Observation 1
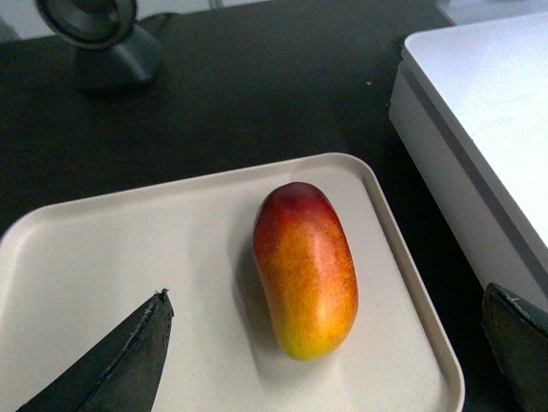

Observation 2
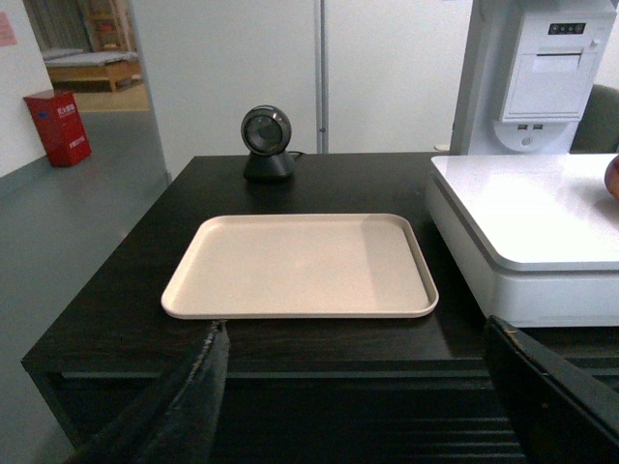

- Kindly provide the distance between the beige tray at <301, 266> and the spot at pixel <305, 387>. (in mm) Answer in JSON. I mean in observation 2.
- {"result_mm": 160}
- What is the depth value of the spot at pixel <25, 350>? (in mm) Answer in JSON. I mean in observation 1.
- {"result_mm": 265}
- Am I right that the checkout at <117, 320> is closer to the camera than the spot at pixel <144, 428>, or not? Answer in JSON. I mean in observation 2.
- {"result": false}
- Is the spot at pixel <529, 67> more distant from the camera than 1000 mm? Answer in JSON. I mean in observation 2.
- {"result": false}
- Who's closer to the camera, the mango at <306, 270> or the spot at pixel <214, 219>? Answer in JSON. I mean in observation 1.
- {"result": "mango at <306, 270>"}
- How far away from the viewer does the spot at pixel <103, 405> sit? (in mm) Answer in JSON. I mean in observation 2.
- {"result_mm": 393}
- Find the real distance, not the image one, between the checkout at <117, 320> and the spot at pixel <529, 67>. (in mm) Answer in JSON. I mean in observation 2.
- {"result_mm": 629}
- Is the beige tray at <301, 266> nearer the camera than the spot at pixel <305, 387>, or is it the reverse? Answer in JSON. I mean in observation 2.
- {"result": "spot at pixel <305, 387>"}
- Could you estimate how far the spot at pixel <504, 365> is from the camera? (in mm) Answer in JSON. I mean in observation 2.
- {"result_mm": 89}
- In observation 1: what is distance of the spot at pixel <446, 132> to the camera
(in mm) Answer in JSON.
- {"result_mm": 252}
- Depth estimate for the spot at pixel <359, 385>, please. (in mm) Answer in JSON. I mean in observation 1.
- {"result_mm": 228}
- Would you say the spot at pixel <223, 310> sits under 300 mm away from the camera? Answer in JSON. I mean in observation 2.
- {"result": false}
